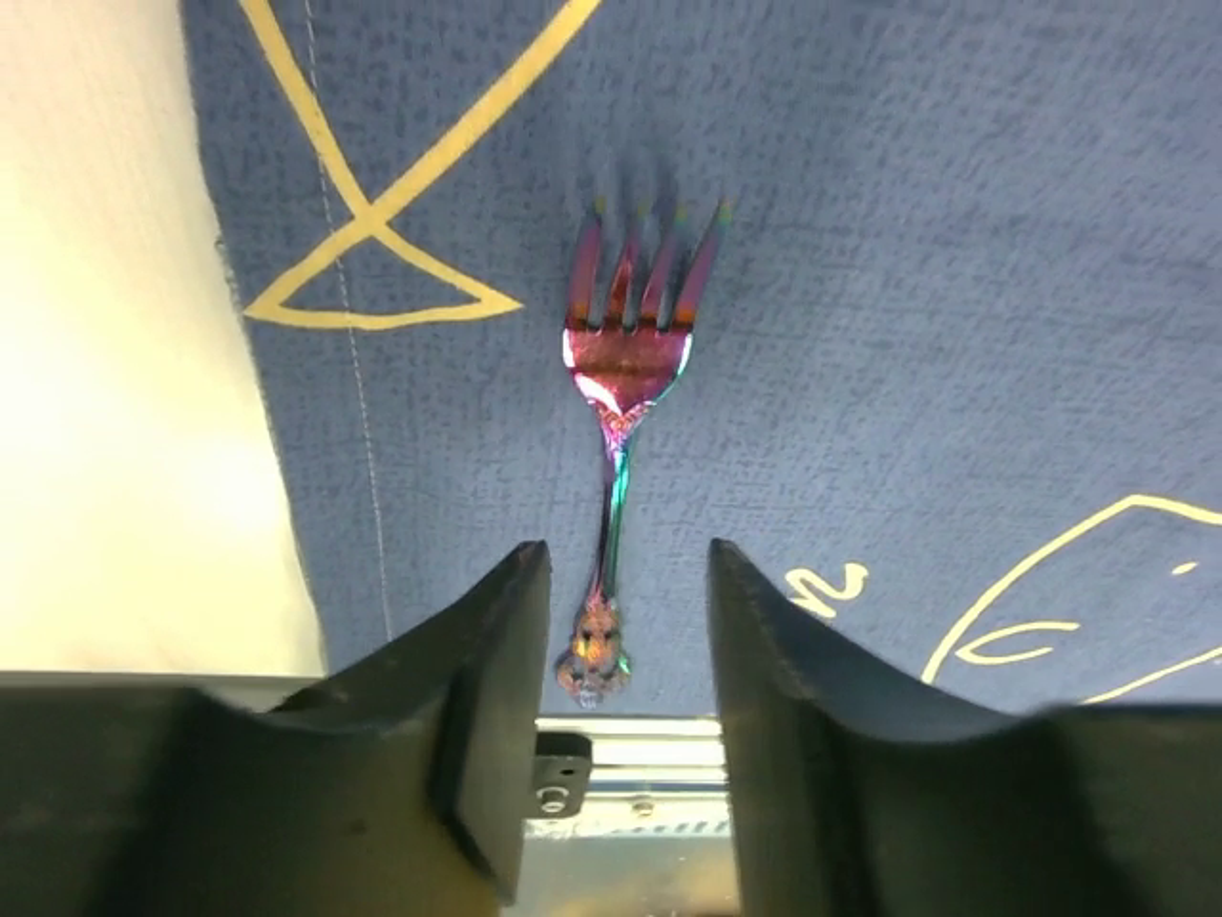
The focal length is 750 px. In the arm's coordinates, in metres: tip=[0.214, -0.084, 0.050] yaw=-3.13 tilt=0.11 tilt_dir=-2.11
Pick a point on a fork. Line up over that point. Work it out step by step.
Fork: at (625, 358)
Going straight down, the gripper lands at: (617, 440)
Error right in the image: about 0.002 m
Error up in the image: about 0.024 m
Image right, in the arm's axes = (cos(yaw), sin(yaw)) = (cos(-3.13), sin(-3.13)) = (-1.000, -0.012)
Image up, in the arm's axes = (-sin(yaw), cos(yaw)) = (0.012, -1.000)
Move = error right * image right + error up * image up = 0.002 * (-1.000, -0.012) + 0.024 * (0.012, -1.000) = (-0.002, -0.024) m
New position = tip + move = (0.214, -0.084) + (-0.002, -0.024) = (0.212, -0.108) m
Distance to move = sqrt((-0.002)^2 + (-0.024)^2) = 0.024 m
Lined up before moving (within 0.02 m)? 0.024 >= 0.02, so no
